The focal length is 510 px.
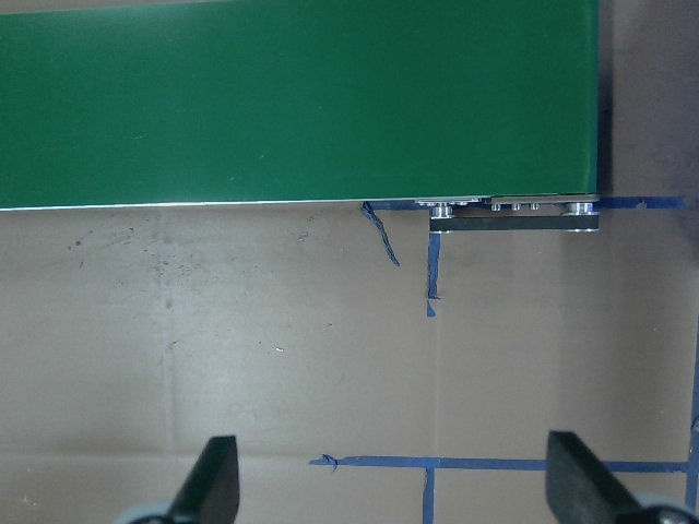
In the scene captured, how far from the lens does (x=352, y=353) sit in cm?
46.8

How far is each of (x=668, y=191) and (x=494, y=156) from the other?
181mm

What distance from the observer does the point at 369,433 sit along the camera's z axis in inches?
18.63

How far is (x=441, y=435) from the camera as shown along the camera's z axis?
0.469 metres

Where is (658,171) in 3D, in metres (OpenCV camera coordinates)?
(0.265, -0.078, 0.438)

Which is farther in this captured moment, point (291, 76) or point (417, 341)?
point (417, 341)

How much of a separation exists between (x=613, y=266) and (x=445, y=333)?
158mm

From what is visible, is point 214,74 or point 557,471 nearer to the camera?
point 557,471

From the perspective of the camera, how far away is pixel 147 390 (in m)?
0.482

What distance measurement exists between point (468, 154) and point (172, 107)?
0.746ft

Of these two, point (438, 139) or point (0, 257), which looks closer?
point (438, 139)

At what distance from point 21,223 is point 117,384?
176 millimetres

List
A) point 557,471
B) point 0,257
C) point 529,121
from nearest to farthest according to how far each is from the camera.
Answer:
point 557,471 < point 529,121 < point 0,257

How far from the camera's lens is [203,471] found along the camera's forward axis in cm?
12.3

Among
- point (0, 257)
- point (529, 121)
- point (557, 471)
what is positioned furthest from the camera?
point (0, 257)

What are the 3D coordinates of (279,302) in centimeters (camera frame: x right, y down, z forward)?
(-6.7, 3.8, 46.8)

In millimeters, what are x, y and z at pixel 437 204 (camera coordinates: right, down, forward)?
(68, -45, 401)

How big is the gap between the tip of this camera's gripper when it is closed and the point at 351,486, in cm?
35.4

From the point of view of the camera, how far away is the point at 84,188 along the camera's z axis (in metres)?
0.396

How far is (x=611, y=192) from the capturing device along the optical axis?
44.2 cm

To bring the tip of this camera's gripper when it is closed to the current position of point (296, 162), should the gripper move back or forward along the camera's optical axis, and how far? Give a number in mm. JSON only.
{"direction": "forward", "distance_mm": 225}

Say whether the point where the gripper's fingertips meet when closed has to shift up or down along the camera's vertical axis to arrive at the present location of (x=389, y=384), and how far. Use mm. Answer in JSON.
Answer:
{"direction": "down", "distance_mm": 56}

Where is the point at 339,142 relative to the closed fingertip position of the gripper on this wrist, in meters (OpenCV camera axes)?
(-0.021, -0.148, 0.223)

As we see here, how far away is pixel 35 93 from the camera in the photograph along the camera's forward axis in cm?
39.5

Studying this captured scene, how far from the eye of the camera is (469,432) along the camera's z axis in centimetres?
46.8

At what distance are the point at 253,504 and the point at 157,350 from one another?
0.569 ft

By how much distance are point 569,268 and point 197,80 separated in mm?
348
